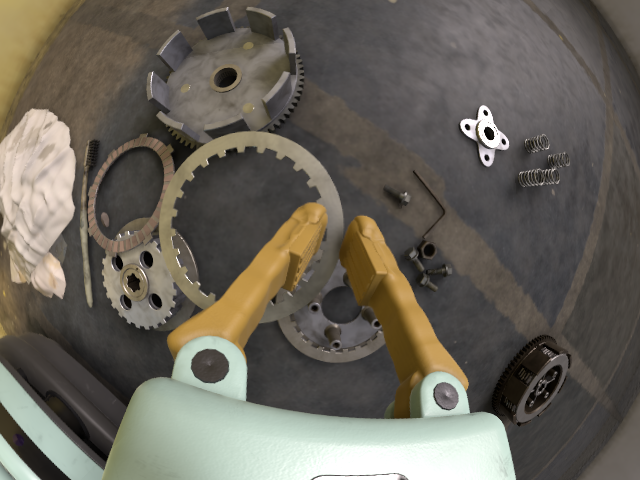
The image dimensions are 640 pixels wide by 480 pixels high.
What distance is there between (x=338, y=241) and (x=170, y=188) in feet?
0.340

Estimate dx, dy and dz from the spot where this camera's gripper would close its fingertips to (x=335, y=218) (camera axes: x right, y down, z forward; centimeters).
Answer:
(0.1, -0.8, -0.1)

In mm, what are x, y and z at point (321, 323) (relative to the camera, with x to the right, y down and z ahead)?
(1, 73, 213)

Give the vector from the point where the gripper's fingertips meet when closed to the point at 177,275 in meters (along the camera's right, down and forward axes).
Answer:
(-0.092, 0.025, -0.002)

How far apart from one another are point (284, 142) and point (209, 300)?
100 millimetres

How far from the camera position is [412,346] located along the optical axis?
0.076 meters

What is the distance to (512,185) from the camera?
0.217 meters

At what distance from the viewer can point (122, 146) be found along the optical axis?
0.612ft

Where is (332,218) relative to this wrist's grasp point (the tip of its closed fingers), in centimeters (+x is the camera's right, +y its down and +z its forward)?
(-0.1, -0.8, -0.1)

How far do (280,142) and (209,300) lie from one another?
99 millimetres

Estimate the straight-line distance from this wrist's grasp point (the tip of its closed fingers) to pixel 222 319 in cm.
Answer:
8.3

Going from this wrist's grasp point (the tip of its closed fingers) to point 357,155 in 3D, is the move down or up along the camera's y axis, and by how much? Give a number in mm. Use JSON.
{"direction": "up", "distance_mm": 68}

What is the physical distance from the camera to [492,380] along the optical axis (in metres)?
0.239

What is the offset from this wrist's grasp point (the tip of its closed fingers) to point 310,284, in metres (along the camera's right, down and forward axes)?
(-0.012, 0.028, 0.001)

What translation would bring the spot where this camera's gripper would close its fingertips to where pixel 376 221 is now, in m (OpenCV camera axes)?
(0.041, -0.012, 0.076)

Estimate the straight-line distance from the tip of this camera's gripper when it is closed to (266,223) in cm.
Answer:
8.8

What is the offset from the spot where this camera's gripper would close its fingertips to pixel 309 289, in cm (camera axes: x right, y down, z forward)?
(-1.3, 3.1, 0.1)

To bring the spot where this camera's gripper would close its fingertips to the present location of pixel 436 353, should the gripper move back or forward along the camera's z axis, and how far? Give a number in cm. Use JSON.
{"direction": "back", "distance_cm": 6.4}

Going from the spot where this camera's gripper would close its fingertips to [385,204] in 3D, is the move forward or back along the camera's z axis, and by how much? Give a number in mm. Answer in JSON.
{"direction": "forward", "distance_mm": 75}

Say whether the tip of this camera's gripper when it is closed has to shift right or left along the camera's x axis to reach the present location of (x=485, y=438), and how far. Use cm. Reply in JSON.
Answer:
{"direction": "right", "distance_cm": 3.0}
